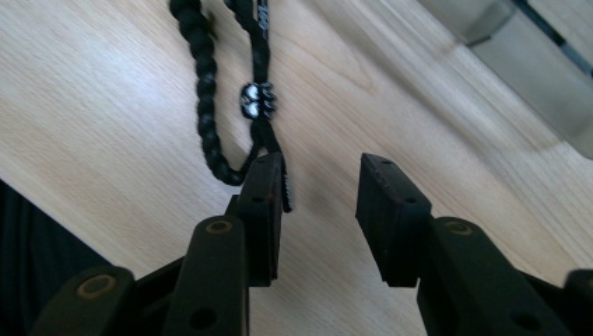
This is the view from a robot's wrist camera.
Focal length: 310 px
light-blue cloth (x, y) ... Not in frame.
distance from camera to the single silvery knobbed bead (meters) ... 0.116
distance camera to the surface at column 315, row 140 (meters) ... 0.126
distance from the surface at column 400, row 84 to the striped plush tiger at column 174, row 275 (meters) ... Not in frame.
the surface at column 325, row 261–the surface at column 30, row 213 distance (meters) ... 0.210
